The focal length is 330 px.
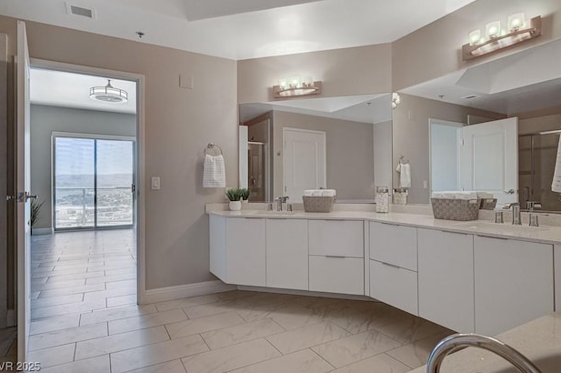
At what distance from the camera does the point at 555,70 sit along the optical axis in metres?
1.97

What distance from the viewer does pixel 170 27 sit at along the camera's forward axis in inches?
108

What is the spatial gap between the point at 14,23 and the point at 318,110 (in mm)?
2605

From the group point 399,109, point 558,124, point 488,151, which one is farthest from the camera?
point 399,109

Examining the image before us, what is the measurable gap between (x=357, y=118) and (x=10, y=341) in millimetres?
3278

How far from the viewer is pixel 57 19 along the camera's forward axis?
256cm

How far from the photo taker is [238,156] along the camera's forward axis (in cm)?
342

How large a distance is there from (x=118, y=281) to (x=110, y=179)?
4.75m

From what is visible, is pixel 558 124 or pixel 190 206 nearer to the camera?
pixel 558 124

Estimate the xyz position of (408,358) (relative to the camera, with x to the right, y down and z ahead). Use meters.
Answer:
(0.78, 1.05, 2.01)

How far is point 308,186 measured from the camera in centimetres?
325

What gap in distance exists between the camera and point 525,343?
0.93m

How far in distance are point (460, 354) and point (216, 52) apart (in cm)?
315

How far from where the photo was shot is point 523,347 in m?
0.91

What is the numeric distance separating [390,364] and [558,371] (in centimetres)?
123

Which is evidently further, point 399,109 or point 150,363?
point 399,109

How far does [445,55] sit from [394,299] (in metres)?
1.94

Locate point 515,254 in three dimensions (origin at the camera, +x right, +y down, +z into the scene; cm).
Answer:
(115, 33, 160)

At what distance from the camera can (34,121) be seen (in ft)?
21.5

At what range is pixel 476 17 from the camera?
7.77 ft

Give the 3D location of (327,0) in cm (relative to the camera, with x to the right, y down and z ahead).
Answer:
(34, -133, 233)

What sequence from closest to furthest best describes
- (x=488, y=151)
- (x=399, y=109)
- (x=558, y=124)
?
(x=558, y=124)
(x=488, y=151)
(x=399, y=109)

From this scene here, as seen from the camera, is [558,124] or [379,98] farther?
[379,98]
